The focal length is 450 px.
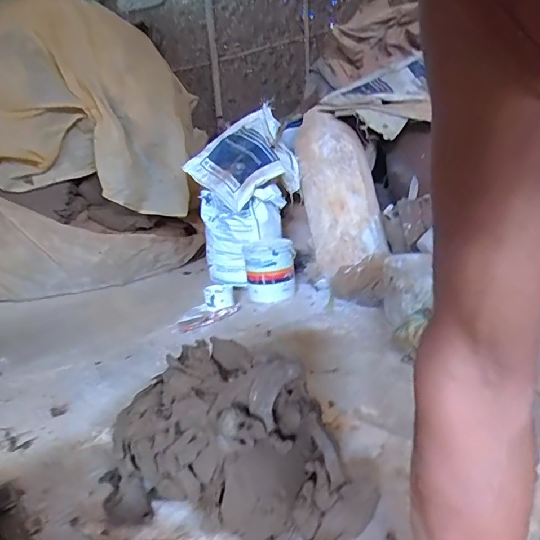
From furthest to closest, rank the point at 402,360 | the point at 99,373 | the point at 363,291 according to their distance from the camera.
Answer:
1. the point at 363,291
2. the point at 99,373
3. the point at 402,360

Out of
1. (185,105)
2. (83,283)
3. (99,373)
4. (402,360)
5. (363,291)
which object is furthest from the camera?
(185,105)

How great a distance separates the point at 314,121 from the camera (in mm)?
1779

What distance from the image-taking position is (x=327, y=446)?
617 millimetres

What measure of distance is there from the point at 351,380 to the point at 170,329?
2.010 ft

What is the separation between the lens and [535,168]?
0.23m

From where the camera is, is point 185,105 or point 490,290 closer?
point 490,290

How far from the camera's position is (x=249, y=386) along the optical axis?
0.63 metres

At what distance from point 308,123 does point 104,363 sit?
1.18 m

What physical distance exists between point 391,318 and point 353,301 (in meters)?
0.21

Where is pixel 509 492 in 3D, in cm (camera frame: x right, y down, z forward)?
(15.9, 14.8, 29.9)

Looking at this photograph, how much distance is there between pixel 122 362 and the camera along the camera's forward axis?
1186mm

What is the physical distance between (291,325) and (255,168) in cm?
56.9

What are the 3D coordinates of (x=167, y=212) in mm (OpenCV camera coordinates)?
(-460, -257, 2023)

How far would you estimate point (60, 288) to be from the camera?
181.0 cm

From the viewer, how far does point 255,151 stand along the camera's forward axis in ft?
5.16

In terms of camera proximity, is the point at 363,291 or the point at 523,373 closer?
the point at 523,373

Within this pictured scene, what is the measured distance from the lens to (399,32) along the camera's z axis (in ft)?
6.62

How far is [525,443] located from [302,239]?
1.46 metres

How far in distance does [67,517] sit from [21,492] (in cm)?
13.4

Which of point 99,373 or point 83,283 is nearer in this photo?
point 99,373

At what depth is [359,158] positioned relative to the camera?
1.68m

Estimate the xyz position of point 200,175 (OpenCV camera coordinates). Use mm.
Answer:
(-260, -353, 1681)
